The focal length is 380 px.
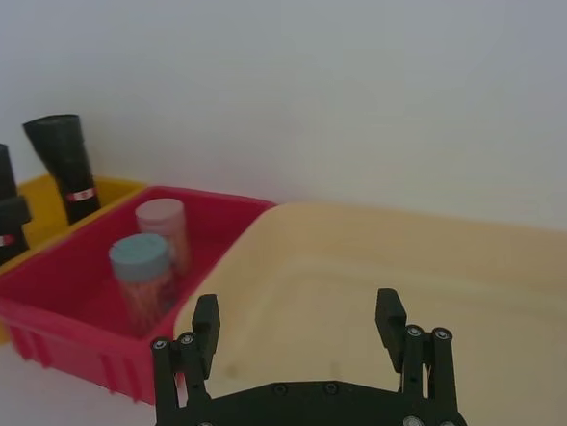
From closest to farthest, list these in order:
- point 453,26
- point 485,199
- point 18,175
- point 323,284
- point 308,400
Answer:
point 308,400 → point 453,26 → point 485,199 → point 323,284 → point 18,175

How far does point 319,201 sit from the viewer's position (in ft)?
1.43

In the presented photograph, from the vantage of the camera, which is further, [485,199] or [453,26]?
[485,199]

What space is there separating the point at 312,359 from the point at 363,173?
194 millimetres

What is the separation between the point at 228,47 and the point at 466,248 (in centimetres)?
31.8

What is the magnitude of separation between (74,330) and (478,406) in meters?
0.30

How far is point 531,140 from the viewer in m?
0.33

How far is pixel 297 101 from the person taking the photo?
0.39m

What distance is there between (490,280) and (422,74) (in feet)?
0.70

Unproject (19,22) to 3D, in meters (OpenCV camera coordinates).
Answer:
(-0.326, -0.235, 0.466)

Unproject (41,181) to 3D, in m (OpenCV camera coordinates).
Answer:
(-0.338, -0.044, 0.525)

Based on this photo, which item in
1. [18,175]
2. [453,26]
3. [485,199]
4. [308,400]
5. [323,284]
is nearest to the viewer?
[308,400]

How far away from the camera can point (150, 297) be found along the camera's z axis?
329mm

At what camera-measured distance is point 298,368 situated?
319 mm

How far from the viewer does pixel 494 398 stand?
277mm

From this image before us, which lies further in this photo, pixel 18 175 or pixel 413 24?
pixel 18 175

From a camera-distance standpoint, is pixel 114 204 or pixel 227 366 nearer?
pixel 227 366

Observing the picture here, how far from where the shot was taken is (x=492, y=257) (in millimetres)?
374

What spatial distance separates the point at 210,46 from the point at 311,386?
0.38 meters

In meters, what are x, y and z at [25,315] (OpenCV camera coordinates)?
(-0.192, 0.076, 0.277)

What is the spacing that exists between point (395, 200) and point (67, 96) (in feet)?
1.42

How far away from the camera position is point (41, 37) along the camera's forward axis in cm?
46.5

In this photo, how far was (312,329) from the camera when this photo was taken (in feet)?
1.17
